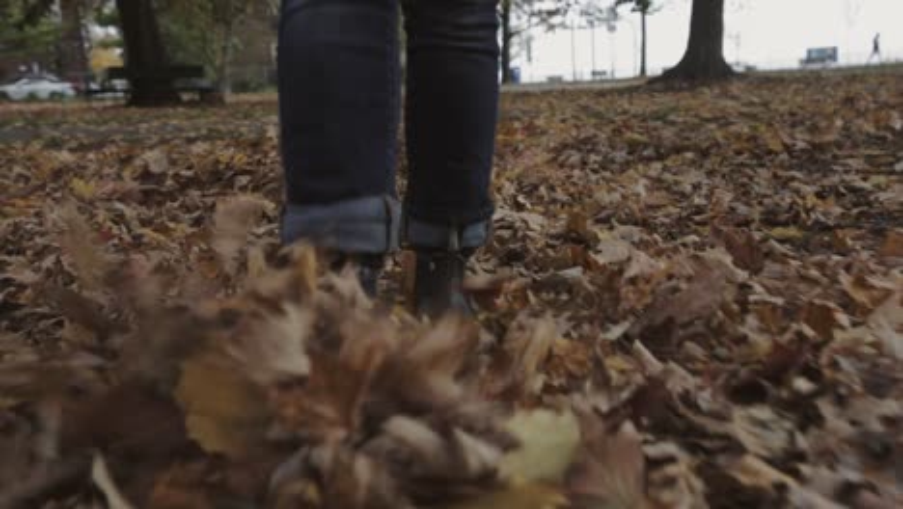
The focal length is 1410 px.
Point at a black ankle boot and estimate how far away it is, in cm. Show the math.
Pixel: (440, 284)
Endpoints: (437, 251), (444, 313)
Apparent size = sqrt((444 - 437)**2 + (313 - 251)**2) = 62 px
Physical size ~ 10.1 cm
Distance = focal length * physical size / apparent size = 1410 * 10.1 / 62 = 229.7 cm
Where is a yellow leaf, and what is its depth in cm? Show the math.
Pixel: (220, 405)
Endpoints: (190, 357), (251, 450)
Apparent size = sqrt((251 - 190)**2 + (450 - 357)**2) = 111 px
Physical size ~ 12.6 cm
Distance = focal length * physical size / apparent size = 1410 * 12.6 / 111 = 160.1 cm
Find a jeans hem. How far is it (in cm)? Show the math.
Pixel: (346, 224)
Endpoints: (282, 224), (398, 224)
Apparent size = 398 - 282 = 116 px
Physical size ~ 17.7 cm
Distance = focal length * physical size / apparent size = 1410 * 17.7 / 116 = 215.1 cm
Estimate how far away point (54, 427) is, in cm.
171.7
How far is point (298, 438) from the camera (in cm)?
159.8
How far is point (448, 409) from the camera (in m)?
1.650
